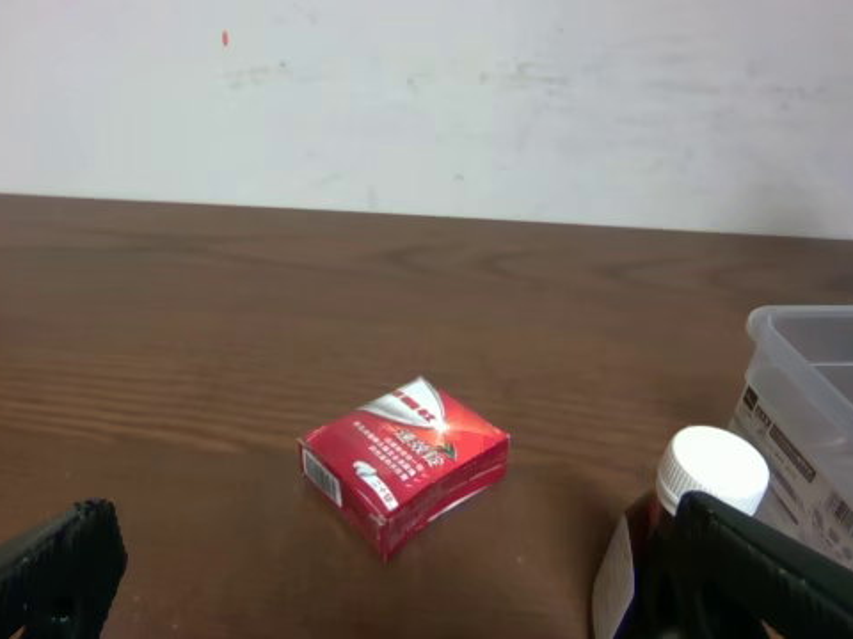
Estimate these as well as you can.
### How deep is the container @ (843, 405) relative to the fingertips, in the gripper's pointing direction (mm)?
117

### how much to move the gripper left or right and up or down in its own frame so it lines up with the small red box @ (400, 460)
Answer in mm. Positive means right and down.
[+9, +111]

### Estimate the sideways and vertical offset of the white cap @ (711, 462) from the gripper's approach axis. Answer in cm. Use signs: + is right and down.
[+10.6, +4.9]

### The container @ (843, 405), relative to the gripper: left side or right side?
right

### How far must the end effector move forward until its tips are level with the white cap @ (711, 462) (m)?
0.075

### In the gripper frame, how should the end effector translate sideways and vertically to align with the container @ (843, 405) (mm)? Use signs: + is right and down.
[+181, +56]

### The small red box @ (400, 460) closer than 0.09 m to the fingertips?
No

